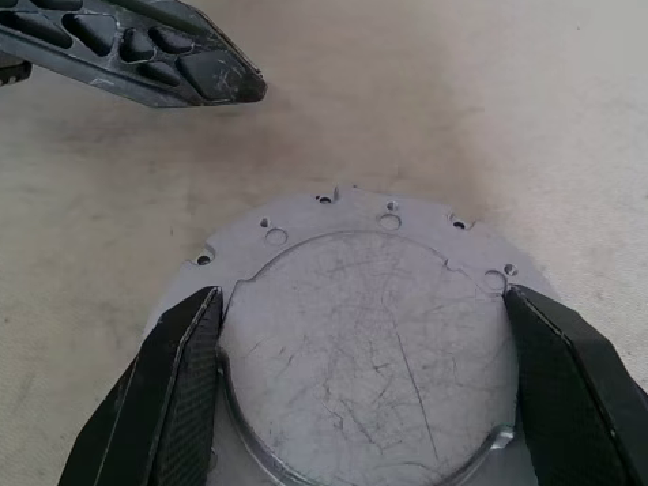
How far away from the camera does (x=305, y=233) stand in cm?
11.3

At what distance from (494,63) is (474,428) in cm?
15.2

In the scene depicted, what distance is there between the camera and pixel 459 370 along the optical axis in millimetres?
95

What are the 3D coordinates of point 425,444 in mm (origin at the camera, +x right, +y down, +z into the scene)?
(16, 32, 87)

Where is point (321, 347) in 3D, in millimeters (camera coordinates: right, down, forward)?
(0, 19, 96)

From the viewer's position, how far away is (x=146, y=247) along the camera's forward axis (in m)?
0.146

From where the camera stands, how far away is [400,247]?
11.0 cm

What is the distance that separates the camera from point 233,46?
143 mm

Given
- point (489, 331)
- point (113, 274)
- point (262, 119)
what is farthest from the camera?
point (262, 119)

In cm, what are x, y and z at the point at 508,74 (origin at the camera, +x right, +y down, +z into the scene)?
(6.7, -6.2, 19.6)

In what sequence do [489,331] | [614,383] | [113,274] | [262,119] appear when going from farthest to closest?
[262,119] → [113,274] → [489,331] → [614,383]

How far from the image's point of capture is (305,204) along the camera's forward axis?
11.8cm

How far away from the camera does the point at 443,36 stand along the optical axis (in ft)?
0.684

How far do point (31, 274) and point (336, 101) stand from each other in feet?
0.358

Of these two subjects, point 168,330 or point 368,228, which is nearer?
point 168,330

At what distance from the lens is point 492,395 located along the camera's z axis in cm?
9.3

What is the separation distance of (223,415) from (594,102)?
165mm

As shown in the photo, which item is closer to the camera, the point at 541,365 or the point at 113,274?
the point at 541,365

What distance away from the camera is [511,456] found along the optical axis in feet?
0.295

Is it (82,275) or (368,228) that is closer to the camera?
(368,228)

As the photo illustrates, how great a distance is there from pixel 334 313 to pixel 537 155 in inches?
4.12

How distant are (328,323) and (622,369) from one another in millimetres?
47

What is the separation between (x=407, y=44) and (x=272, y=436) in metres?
0.164
